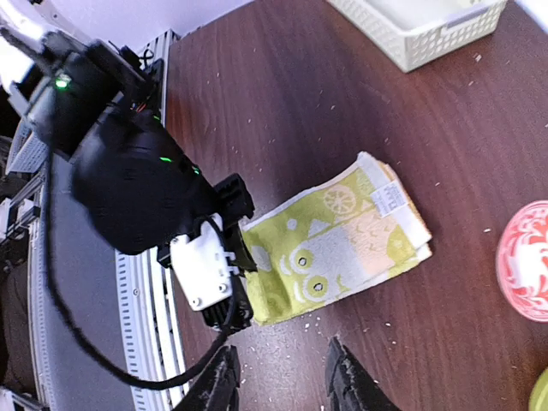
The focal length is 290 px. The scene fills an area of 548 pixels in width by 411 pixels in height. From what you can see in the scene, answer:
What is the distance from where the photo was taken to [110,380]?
383mm

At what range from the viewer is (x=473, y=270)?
0.26 meters

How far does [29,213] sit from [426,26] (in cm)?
98.0

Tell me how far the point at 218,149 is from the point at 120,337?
35.1 centimetres

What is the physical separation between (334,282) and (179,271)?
16.3 centimetres

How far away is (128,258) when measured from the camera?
17.14 inches

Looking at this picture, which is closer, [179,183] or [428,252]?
[179,183]

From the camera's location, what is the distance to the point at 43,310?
0.51 meters

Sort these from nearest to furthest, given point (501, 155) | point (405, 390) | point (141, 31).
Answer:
point (405, 390) < point (501, 155) < point (141, 31)

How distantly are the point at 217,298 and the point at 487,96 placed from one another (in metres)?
0.40

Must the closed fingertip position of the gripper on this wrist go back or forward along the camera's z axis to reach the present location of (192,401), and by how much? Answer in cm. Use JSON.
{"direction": "back", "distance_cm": 3.3}

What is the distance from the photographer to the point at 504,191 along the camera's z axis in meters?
0.27

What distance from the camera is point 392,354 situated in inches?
10.49

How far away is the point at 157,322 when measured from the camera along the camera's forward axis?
1.257 feet

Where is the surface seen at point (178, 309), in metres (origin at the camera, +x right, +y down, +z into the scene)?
(-0.141, 0.150, 0.377)

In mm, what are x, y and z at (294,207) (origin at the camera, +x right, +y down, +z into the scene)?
(20, 4, 343)

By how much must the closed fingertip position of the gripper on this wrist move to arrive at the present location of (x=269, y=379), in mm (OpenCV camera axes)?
(-12, 156, 213)

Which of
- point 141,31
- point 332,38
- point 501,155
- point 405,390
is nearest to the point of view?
point 405,390

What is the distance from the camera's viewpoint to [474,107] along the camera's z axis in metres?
0.30

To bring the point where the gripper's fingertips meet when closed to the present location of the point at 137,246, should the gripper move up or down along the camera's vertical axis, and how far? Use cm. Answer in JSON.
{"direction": "up", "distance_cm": 3.0}

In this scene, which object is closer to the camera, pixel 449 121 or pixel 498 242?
pixel 498 242

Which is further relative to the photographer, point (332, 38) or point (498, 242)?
point (332, 38)

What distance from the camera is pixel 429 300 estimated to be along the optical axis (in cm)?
26.9

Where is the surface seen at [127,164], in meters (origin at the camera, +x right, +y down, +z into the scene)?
(-0.076, -0.020, 0.132)

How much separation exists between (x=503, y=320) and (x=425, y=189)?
0.18 metres

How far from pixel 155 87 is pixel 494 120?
0.60 metres

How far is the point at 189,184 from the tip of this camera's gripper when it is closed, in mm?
102
